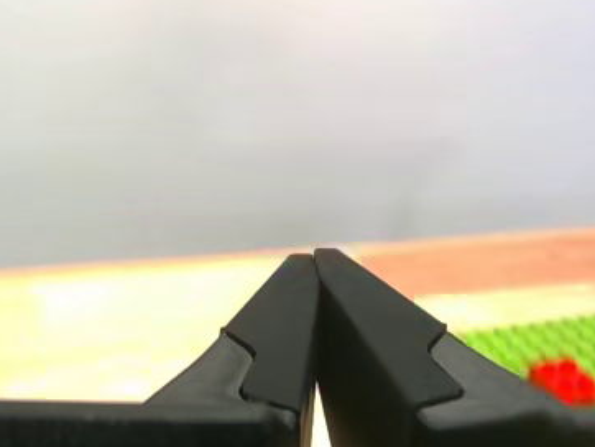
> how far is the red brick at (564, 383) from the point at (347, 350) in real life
about 38.5 cm
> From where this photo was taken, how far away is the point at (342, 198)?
about 119.1 cm
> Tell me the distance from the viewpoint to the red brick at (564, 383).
about 42.3 cm
